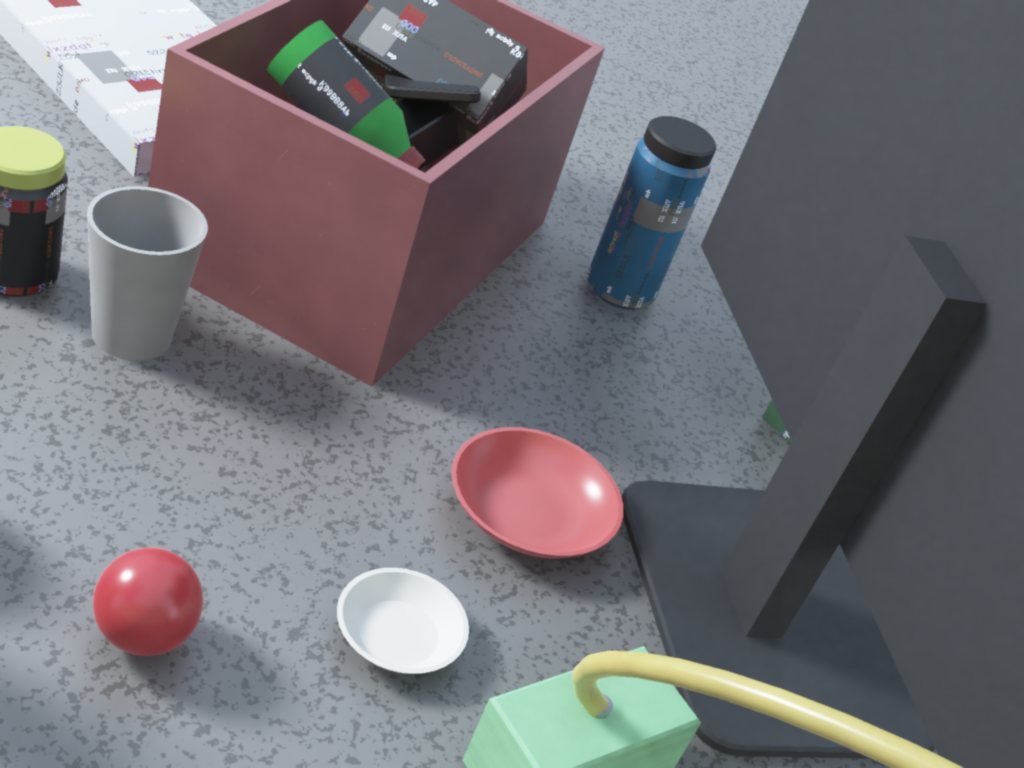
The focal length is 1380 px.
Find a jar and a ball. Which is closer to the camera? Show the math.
Jar: at (651, 212), depth ≈ 106.5 cm
Ball: at (148, 601), depth ≈ 70.4 cm
Comparison: 70.4 < 106.5
Closer to the camera: ball
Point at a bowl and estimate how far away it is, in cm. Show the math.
Location: (402, 620)
Opposite edges: (343, 591), (461, 650)
Size in the image = √((461 - 343)² + (650 - 591)²) = 132 px
Actual size ≈ 7.6 cm
Depth = focal length · actual size / size in the image = 1380 · 7.6 / 132 = 79.5 cm
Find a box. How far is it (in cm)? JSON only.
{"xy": [441, 55], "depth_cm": 101.6}
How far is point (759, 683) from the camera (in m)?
0.59
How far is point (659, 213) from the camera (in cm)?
106.4
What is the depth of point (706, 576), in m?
0.90
